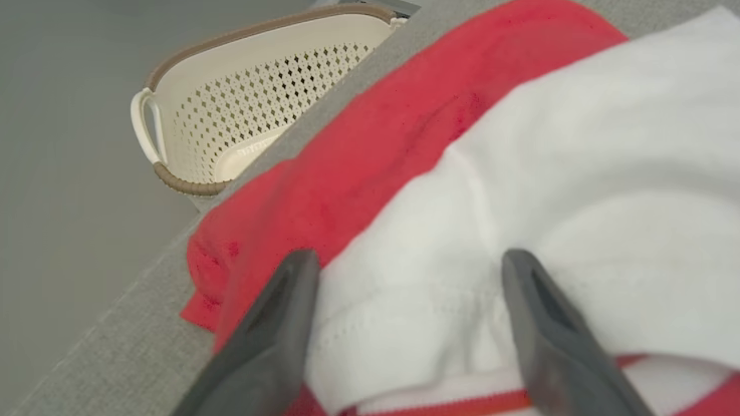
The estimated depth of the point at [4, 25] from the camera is 1050 millimetres.
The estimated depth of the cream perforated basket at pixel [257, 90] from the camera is 685 millimetres.
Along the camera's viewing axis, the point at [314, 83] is 705 millimetres out.
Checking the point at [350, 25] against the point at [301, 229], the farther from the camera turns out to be the point at [350, 25].
